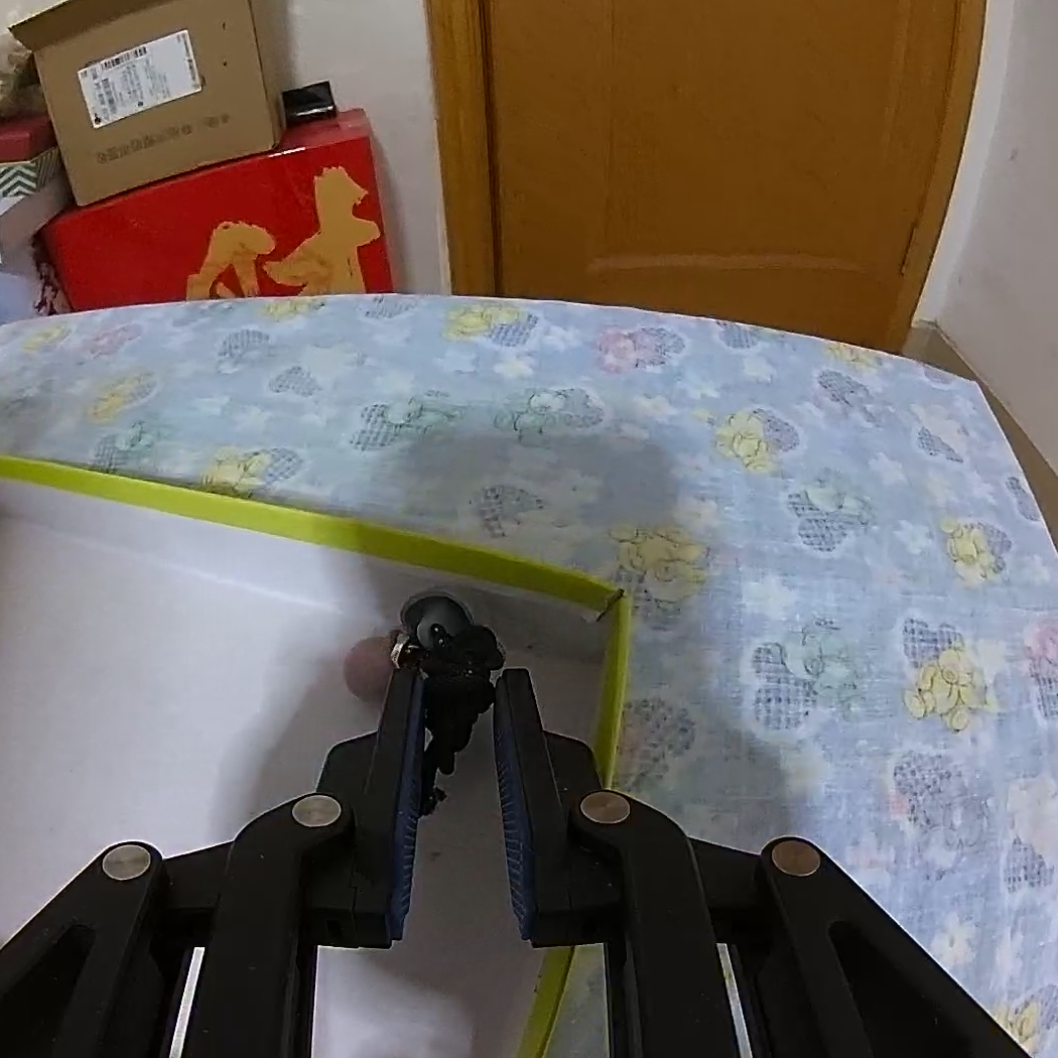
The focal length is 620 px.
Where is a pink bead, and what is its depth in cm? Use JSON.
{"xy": [365, 664], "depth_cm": 14.0}
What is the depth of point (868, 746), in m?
0.123
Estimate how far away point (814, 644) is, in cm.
14.3
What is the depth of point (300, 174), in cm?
57.3
